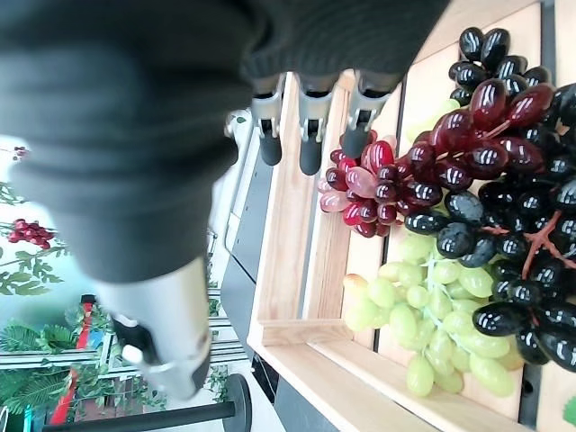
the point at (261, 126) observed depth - 0.161 m
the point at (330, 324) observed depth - 0.305 m
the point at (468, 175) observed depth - 0.173 m
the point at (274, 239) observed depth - 0.301 m
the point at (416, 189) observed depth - 0.192 m
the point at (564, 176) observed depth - 0.149 m
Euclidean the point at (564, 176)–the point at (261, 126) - 0.165 m
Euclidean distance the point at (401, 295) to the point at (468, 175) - 0.106 m
